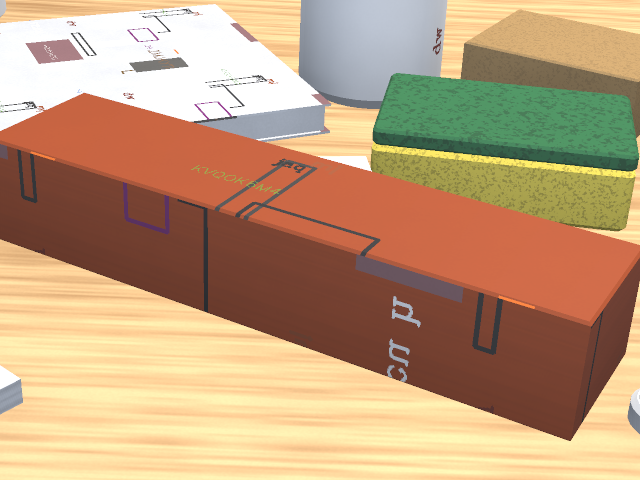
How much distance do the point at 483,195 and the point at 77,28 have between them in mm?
227

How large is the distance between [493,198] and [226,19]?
20.4cm

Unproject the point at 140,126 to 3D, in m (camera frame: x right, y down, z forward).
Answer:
(-0.059, -0.037, 0.383)

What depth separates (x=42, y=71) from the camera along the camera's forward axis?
19.28 inches

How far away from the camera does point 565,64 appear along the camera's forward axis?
0.474m

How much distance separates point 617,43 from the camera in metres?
0.499

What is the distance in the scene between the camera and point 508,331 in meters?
0.300

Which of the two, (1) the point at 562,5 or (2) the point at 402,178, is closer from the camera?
(2) the point at 402,178

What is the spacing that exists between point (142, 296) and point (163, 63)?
0.565 feet

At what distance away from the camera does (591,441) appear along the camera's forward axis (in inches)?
12.04

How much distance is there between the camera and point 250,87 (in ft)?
1.586

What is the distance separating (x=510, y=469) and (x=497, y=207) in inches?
3.23

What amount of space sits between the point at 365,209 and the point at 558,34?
20.8cm

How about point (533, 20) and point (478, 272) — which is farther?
point (533, 20)

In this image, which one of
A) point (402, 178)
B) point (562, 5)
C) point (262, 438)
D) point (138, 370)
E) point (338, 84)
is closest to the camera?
point (262, 438)

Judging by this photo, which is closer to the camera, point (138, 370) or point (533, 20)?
point (138, 370)

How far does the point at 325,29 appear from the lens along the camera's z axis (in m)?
0.488

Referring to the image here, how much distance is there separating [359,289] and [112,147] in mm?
99

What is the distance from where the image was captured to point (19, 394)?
1.011 ft

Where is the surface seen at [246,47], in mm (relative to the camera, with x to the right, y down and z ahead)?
(-33, -86, 527)

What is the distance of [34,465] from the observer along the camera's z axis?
288 millimetres

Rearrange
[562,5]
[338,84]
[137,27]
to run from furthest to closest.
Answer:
[562,5] → [137,27] → [338,84]

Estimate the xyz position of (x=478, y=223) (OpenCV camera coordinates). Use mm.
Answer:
(45, -5, 332)
